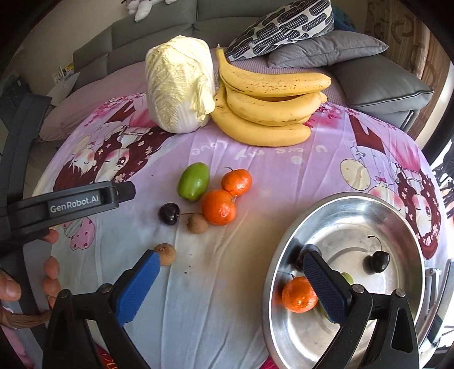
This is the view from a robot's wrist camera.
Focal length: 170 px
Input: Would turning the camera right swing it away from or toward the tangerine at <300, 297>?
Output: toward
Input: With the photo rotated by two full turns, is the small brown fruit at <197, 224> to the left or right of the tangerine at <300, 297>?
Output: left
